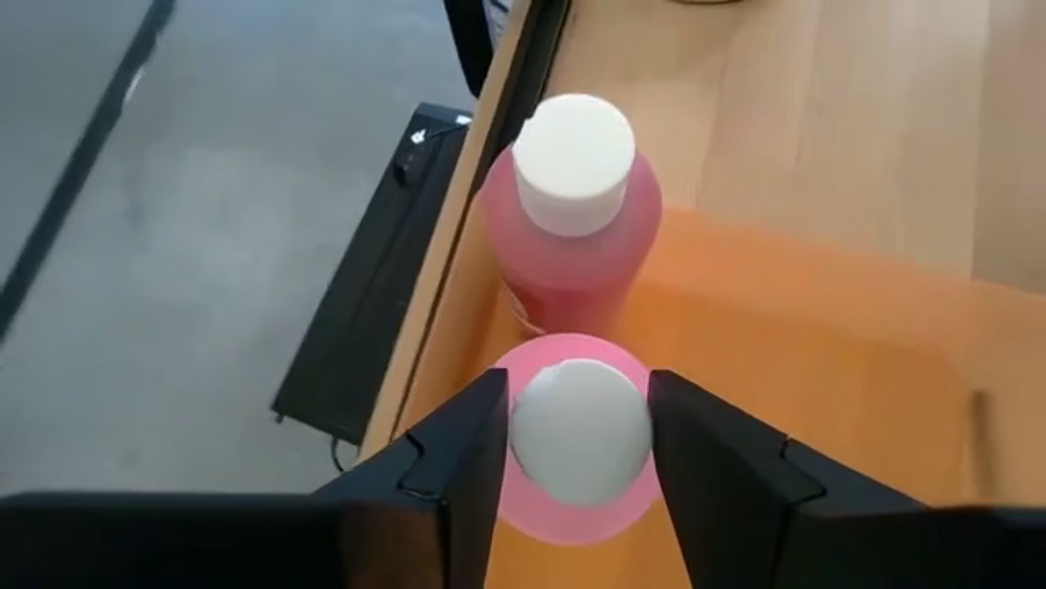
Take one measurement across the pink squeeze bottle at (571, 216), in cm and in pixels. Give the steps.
Physical size ≈ 4.7 cm
Endpoints: (492, 243), (658, 188)
Apparent size = √((658 - 492)² + (243 - 188)²) = 175 px
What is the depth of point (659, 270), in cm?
27.8
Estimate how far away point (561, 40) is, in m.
0.320
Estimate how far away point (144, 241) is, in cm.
128.2
